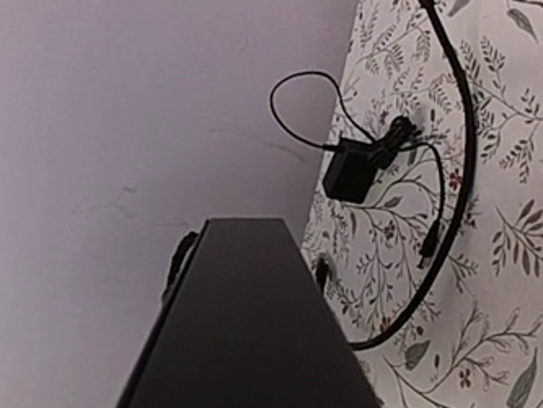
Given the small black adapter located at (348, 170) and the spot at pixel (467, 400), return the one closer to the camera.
the spot at pixel (467, 400)
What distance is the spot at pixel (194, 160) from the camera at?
0.645 m
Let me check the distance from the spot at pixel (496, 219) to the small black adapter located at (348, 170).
0.180 m
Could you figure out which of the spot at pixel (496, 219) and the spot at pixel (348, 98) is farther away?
the spot at pixel (348, 98)
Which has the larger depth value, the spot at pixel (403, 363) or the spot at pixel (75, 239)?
the spot at pixel (75, 239)
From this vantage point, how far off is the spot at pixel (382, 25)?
0.506 m
